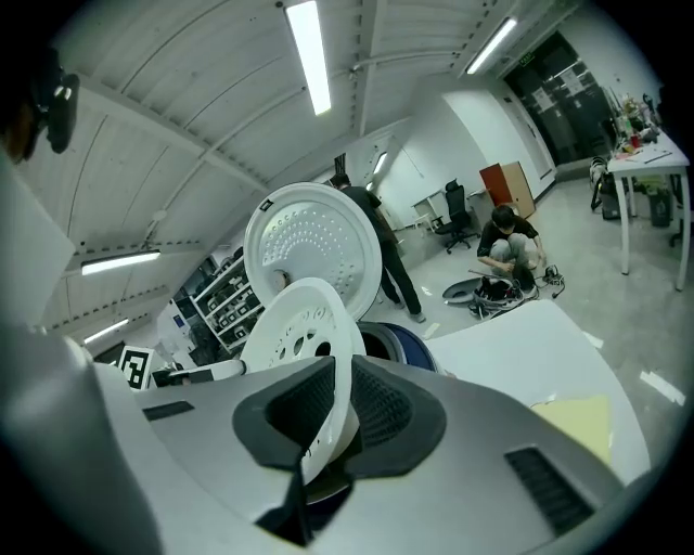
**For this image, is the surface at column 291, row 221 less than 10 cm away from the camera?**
no

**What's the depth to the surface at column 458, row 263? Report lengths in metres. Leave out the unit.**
2.041

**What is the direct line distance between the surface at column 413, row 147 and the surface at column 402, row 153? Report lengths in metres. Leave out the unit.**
0.470

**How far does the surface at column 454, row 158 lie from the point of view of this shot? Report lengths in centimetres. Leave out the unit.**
224.8

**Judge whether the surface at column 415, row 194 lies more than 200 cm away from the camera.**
yes

